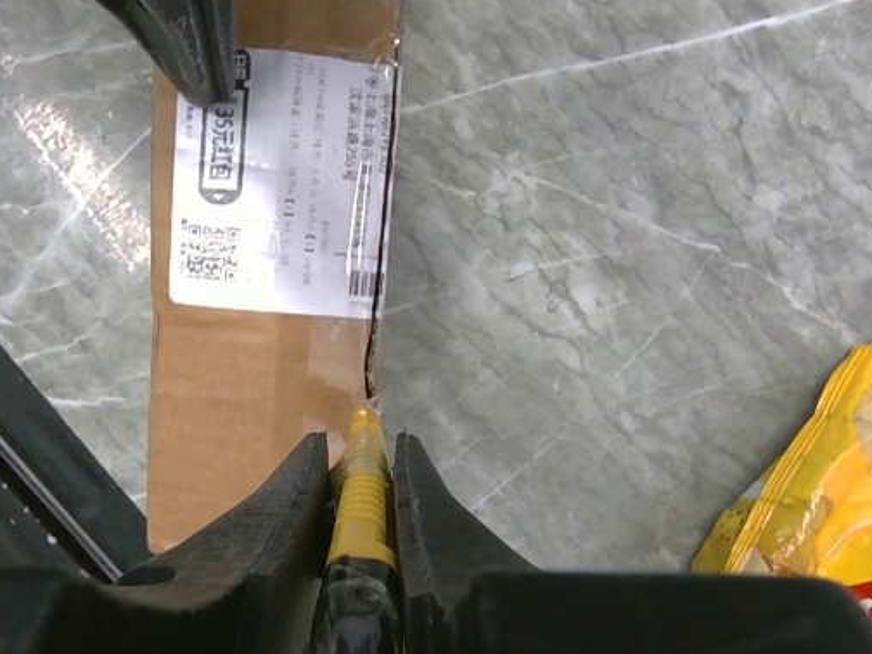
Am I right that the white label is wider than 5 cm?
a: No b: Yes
b
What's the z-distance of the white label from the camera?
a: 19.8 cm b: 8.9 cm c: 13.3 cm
a
